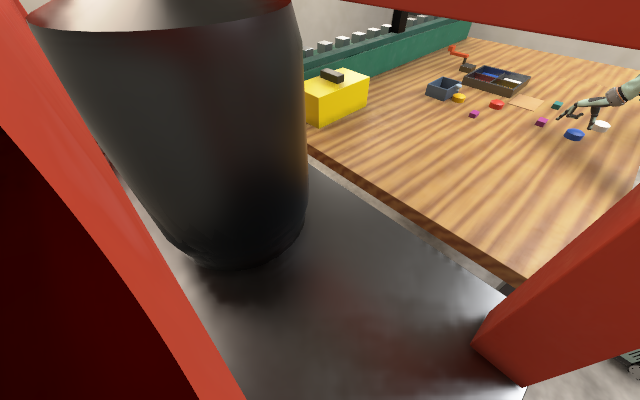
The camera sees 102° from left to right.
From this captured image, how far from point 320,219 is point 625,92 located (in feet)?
3.536

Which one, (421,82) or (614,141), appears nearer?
(614,141)

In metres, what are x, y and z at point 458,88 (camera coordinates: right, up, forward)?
(0.646, 0.520, 1.206)

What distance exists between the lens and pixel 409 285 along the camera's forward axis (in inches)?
17.05

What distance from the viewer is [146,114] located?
0.234 metres

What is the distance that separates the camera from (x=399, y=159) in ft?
2.966

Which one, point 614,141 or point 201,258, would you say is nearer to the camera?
point 201,258

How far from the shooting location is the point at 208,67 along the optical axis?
0.733ft

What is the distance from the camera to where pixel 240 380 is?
1.118ft

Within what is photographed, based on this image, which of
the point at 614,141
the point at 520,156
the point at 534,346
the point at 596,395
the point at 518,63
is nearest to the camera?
the point at 534,346

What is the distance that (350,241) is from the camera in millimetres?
496

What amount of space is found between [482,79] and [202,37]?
1605 mm

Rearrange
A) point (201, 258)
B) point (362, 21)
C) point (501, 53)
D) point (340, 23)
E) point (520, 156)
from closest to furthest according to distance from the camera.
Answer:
point (201, 258)
point (520, 156)
point (501, 53)
point (340, 23)
point (362, 21)

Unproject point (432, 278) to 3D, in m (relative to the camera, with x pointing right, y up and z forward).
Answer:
(0.192, -0.134, 0.442)

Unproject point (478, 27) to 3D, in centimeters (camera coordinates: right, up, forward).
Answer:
(190.5, 207.3, 310.7)

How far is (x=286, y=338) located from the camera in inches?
14.82

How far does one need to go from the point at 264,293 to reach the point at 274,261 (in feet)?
0.198

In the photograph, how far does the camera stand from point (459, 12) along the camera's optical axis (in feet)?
0.633

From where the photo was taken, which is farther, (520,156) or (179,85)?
(520,156)

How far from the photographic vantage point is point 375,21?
360.7 centimetres

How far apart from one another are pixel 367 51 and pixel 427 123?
512 millimetres

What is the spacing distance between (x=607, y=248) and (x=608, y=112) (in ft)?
4.861

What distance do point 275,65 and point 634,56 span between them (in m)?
3.801
